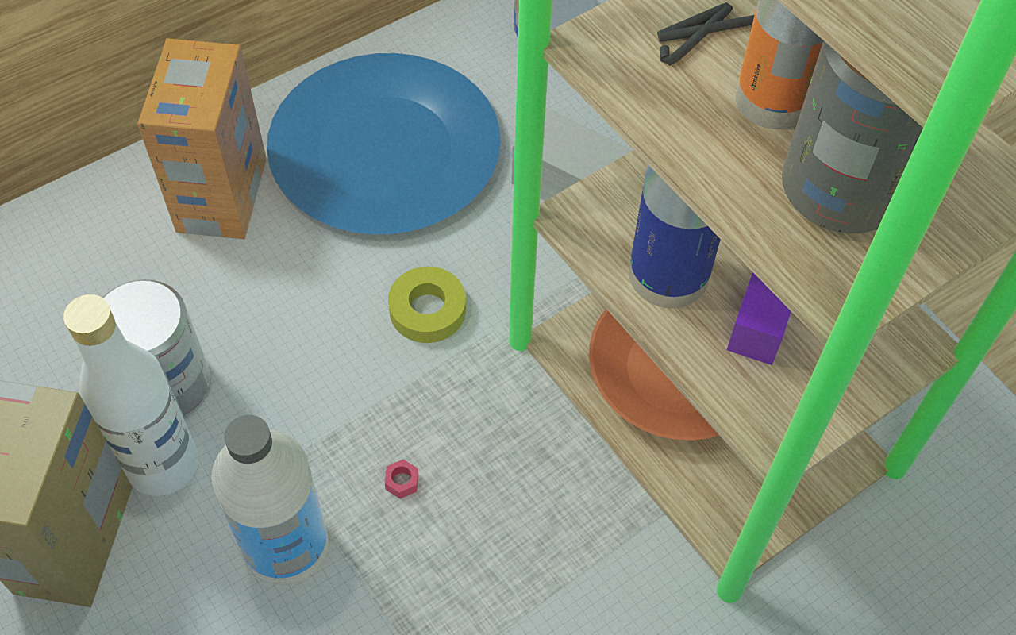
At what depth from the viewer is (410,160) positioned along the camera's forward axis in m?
1.21

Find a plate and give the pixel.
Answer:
(383, 143)

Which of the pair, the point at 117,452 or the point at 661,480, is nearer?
the point at 117,452

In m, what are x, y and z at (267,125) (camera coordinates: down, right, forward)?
(-0.186, -0.233, 1.232)

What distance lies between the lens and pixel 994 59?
1.550 feet

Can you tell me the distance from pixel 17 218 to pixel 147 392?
35.3cm

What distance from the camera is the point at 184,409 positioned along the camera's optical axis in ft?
3.46

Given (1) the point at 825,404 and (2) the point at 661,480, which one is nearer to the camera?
(1) the point at 825,404

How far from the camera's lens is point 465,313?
112.1cm

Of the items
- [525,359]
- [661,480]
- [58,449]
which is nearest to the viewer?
[58,449]

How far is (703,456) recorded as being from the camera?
1044mm

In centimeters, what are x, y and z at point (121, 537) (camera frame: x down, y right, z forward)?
(17.5, -30.7, 100.8)

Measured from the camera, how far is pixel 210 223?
1144 millimetres

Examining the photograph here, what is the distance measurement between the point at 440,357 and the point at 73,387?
0.31 m

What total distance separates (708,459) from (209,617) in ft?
1.36

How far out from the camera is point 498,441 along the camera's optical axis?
105.7 centimetres

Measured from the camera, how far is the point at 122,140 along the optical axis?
140.4cm

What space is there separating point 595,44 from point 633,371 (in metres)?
0.36

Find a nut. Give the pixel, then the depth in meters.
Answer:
(398, 470), 1.034 meters
